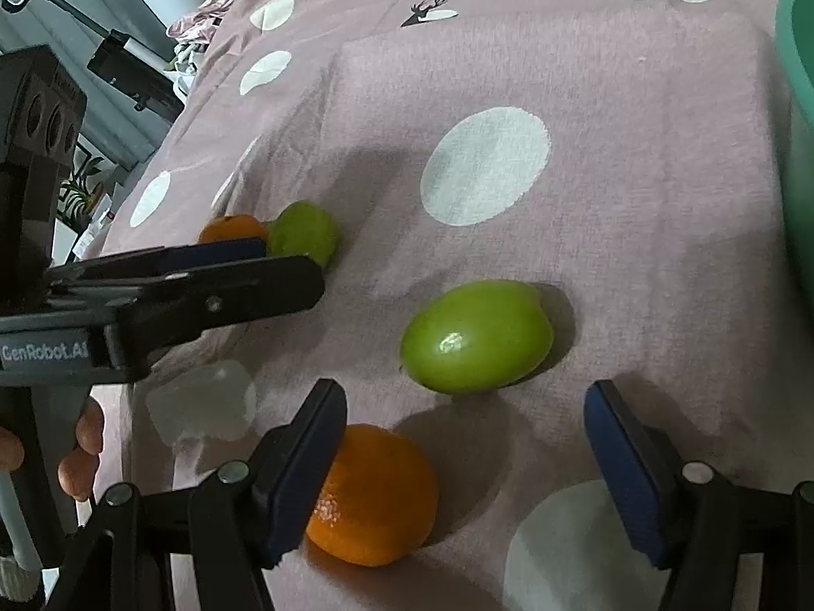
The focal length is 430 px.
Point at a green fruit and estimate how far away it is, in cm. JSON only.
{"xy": [481, 336], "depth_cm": 12.7}
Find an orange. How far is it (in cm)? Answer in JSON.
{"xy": [232, 226], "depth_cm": 19.9}
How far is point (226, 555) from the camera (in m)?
0.05
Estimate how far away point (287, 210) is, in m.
0.21
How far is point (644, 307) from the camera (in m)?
0.13
